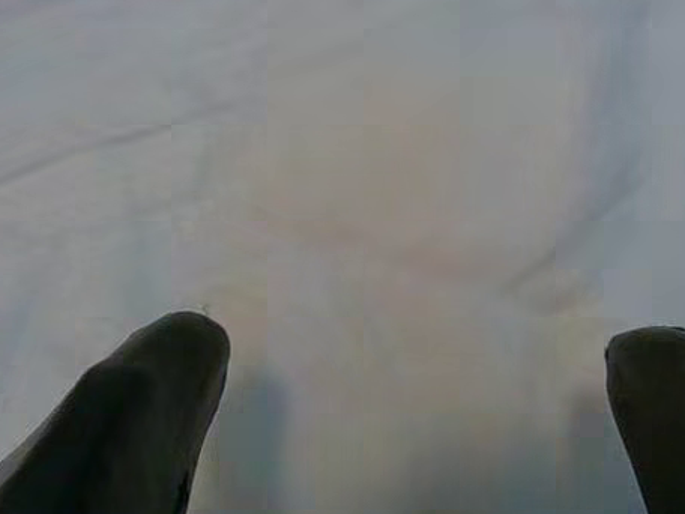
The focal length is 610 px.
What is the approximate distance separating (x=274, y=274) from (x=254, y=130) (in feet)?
0.127

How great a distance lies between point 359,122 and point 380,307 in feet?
0.155

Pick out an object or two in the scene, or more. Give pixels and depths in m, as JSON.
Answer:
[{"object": "white sheet", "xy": [379, 130], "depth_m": 0.150}]

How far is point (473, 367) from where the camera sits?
12.8 centimetres

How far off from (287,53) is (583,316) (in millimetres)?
98

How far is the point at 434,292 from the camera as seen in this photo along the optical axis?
0.444 feet

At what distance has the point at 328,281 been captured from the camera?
0.457ft

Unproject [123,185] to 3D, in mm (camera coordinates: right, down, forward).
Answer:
(-54, -17, 155)

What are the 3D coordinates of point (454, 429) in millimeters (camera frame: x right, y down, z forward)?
(23, 35, 122)

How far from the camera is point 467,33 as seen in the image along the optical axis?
0.507ft

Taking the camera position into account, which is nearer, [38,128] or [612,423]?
[612,423]

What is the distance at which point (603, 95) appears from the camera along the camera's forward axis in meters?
0.144

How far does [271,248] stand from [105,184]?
4.6 cm

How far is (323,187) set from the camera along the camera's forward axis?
0.148 m

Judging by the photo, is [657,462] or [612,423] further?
[612,423]

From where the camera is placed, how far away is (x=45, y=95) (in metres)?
0.164

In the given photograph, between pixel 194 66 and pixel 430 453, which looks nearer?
pixel 430 453

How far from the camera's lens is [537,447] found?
0.119m
